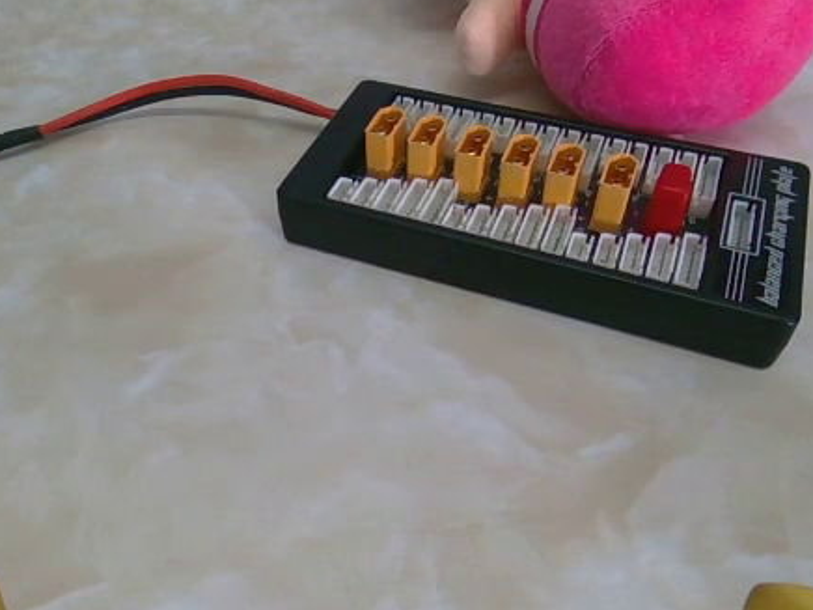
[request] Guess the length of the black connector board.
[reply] 0.141 m
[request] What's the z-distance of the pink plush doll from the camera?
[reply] 0.208 m
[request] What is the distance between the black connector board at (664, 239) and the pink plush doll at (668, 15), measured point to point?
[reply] 0.067 m
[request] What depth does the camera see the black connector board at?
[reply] 0.197 m
